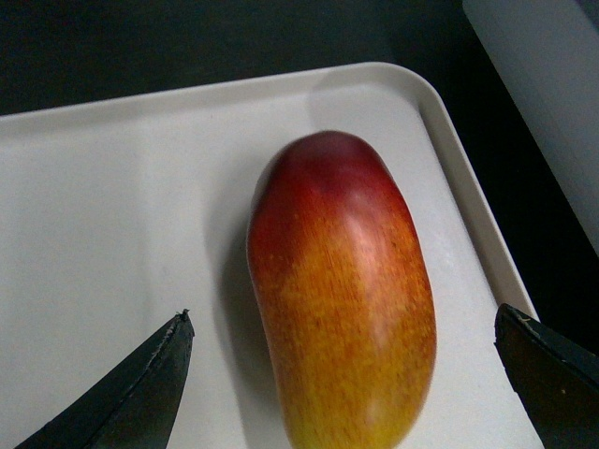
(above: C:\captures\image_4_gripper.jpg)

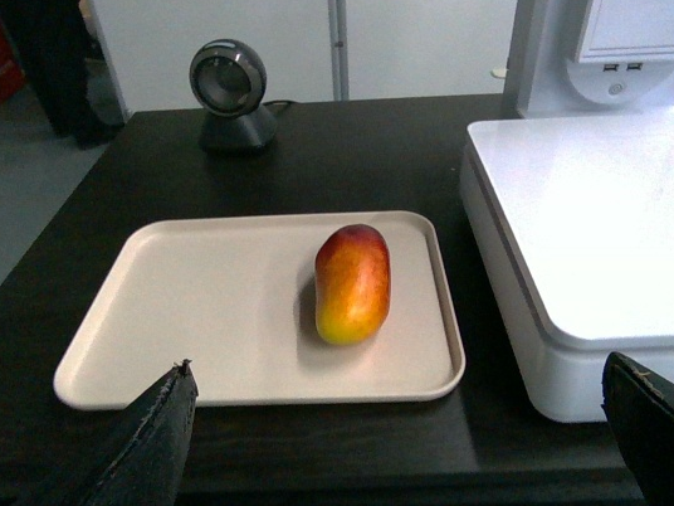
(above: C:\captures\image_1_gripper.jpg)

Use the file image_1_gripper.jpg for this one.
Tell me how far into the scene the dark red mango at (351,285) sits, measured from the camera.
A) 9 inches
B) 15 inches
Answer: B
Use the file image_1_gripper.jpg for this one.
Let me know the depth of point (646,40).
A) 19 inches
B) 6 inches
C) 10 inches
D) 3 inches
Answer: A
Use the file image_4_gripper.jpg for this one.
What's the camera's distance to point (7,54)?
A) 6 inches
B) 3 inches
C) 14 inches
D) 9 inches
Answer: D
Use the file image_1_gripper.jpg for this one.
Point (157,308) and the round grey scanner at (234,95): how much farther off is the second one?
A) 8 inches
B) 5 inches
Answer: A
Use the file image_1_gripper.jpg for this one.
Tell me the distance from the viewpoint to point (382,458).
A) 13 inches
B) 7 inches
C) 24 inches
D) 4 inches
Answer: A
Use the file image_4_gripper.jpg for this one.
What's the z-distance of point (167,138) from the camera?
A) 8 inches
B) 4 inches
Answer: A
